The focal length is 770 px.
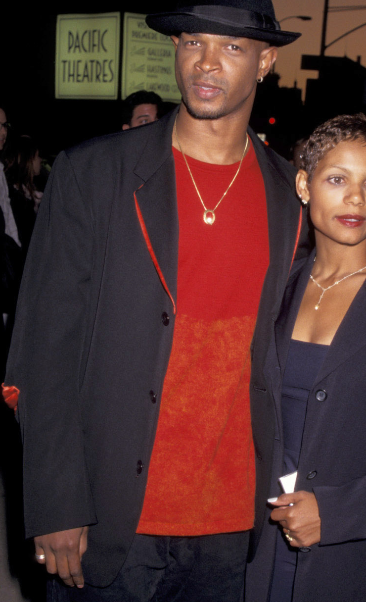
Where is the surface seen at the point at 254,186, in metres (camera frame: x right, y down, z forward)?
(0.21, -0.34, 2.28)

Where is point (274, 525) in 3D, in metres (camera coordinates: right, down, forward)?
(0.26, 0.64, 2.19)

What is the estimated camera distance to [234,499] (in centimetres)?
217

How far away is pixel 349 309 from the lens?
204 cm

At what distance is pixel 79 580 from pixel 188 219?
1.00 meters

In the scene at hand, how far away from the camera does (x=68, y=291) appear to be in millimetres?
1964

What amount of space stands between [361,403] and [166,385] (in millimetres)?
515

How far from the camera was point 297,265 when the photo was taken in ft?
7.88

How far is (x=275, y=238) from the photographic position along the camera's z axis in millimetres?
2252

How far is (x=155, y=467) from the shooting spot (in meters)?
2.08

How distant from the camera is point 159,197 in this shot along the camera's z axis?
6.79 ft

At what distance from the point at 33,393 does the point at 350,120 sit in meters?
1.12

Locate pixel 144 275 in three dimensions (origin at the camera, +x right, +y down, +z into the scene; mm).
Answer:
(-100, -65, 2011)

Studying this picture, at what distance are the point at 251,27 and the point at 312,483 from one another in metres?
1.24

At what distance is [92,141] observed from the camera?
211cm

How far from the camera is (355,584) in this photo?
6.60ft

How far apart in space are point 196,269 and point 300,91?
7220 centimetres

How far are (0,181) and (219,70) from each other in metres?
4.70
